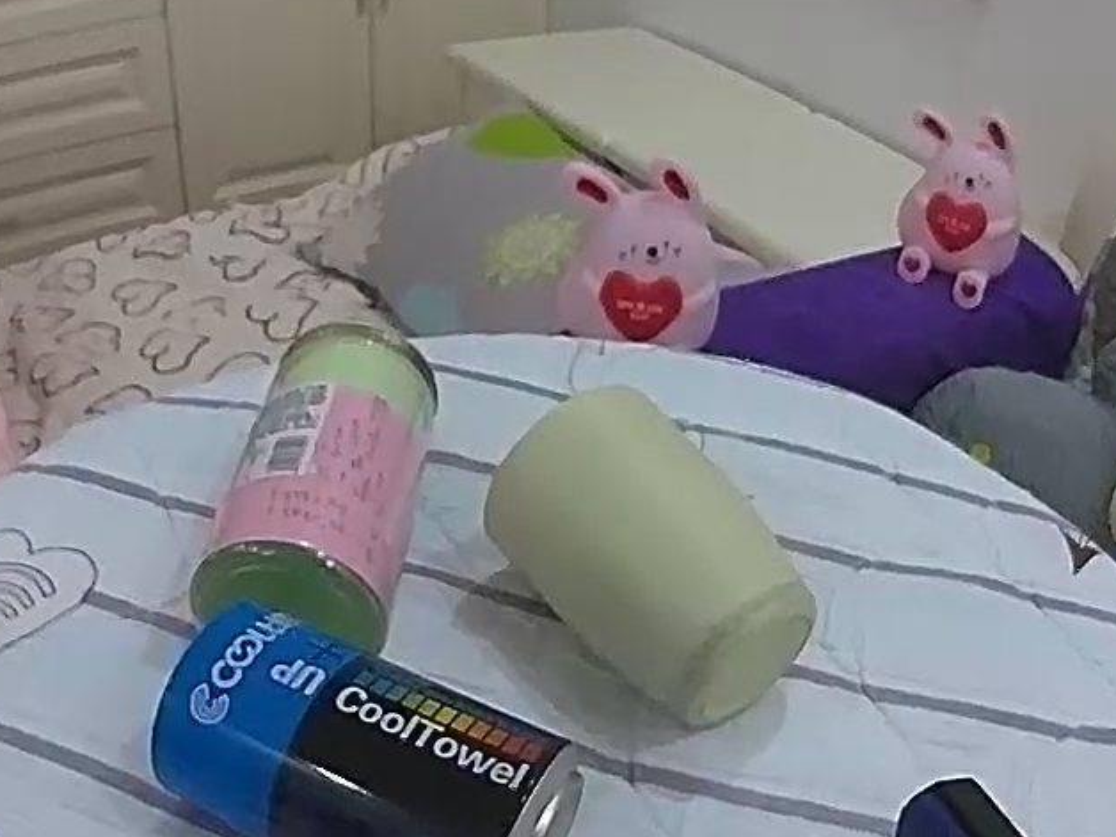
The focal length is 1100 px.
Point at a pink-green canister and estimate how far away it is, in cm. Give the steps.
Position in the image: (326, 487)
Opposite edges: (241, 460), (414, 505)
Apparent span = √((414 - 241)² + (505 - 460)²) = 179 px
Physical span ≈ 6.1 cm
Distance = focal length × physical span / apparent span = 1100 × 6.1 / 179 = 37.5 cm
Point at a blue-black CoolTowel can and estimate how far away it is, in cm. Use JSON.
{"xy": [295, 736], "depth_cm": 28.2}
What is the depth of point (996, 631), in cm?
37.9
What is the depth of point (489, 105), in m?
1.65
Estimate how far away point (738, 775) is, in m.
0.34
